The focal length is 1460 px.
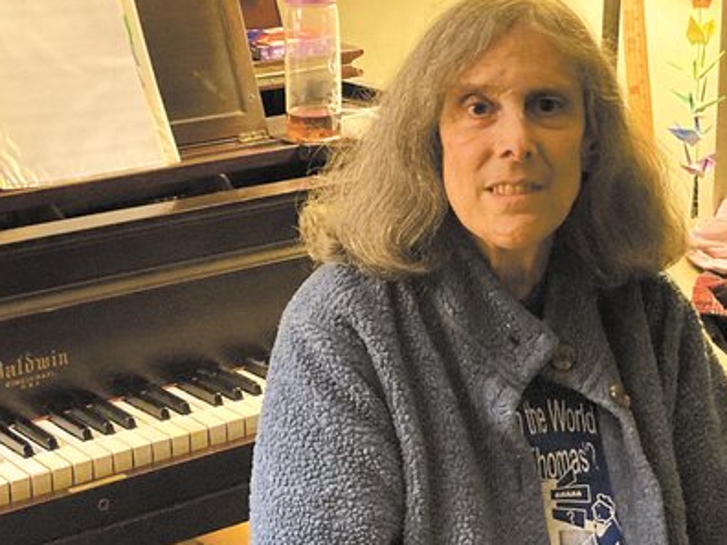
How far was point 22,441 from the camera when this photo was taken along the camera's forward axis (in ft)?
6.07

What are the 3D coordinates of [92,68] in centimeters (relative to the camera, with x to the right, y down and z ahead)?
(-38, -28, 202)

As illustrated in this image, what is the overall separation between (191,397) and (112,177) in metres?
0.32

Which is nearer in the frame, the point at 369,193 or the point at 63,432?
the point at 369,193

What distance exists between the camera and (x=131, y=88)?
2045mm

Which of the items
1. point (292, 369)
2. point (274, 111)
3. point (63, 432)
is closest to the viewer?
point (292, 369)

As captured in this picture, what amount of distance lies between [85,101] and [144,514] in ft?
1.86

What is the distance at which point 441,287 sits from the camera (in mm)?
1421

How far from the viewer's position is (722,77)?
3.42 metres

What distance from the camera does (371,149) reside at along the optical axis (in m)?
1.47

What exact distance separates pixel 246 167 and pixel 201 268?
0.19 m

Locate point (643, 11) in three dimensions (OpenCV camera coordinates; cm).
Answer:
(59, -55, 307)

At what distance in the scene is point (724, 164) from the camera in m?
3.60

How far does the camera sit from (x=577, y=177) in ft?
4.80

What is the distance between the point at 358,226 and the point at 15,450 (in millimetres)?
673

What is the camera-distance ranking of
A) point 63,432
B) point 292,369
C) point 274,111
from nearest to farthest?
point 292,369
point 63,432
point 274,111

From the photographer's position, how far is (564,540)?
4.64ft

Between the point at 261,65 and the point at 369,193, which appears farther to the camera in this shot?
the point at 261,65

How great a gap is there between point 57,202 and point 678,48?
5.59 feet

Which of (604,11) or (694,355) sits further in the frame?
(604,11)

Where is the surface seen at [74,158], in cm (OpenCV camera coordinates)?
(-39, -15, 197)

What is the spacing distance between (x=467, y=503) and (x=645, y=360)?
0.84 ft

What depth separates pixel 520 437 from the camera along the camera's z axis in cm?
139
